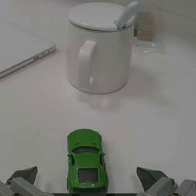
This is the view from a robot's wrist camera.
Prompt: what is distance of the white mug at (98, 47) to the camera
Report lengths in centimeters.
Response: That's 27.9 centimeters.

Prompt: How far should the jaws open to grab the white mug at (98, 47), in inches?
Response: I'd estimate 3.4 inches.

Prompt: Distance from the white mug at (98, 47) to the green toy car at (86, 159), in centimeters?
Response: roughly 13.5 centimeters

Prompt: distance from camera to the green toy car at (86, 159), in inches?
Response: About 8.8 inches.

